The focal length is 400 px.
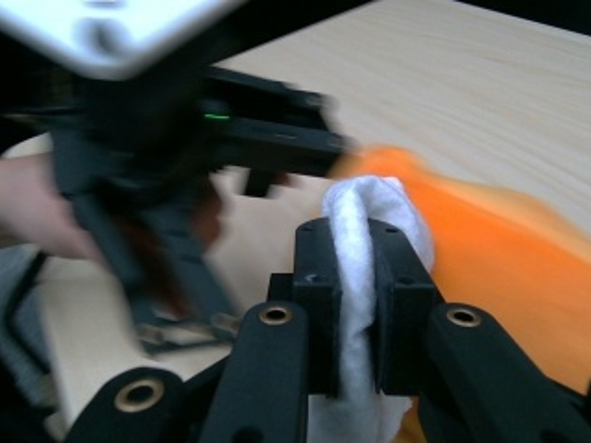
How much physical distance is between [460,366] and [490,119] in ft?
1.190

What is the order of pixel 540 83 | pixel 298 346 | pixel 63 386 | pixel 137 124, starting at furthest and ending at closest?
pixel 540 83
pixel 63 386
pixel 137 124
pixel 298 346

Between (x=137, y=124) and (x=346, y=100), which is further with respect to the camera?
(x=346, y=100)

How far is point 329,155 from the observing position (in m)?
0.160

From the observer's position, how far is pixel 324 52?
19.82 inches

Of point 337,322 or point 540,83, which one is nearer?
point 337,322

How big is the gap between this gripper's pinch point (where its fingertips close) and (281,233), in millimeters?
188

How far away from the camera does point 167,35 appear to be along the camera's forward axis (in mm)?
113

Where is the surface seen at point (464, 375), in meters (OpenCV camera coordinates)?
(0.023, 0.021, 0.054)

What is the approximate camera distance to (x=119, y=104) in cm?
12.5

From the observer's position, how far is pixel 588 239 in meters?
0.256

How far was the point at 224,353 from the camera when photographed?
0.237m

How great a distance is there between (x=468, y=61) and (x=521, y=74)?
0.060 metres

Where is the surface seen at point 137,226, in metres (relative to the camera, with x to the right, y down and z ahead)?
(-0.056, 0.002, 0.143)

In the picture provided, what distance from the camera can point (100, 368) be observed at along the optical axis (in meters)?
0.241

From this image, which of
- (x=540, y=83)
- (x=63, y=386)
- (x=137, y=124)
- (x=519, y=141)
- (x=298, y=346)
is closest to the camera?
(x=298, y=346)

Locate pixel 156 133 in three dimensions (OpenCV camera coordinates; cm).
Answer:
(-4.8, -3.0, 14.0)

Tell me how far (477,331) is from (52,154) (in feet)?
0.465

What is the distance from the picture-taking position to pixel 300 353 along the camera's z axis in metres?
0.060

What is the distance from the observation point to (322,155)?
0.160 meters

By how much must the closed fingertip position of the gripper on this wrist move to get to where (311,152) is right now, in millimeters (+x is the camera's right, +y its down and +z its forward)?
(-6, -34, 46)

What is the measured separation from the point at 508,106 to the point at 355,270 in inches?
14.26

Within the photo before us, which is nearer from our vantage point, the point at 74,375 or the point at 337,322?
the point at 337,322

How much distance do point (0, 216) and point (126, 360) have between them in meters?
0.105

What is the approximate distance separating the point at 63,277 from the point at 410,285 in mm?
293

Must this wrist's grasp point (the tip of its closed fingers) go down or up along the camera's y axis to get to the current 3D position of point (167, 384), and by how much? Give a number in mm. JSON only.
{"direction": "down", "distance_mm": 17}

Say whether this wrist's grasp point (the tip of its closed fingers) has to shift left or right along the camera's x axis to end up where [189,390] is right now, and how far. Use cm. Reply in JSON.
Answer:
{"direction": "left", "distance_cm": 2.8}
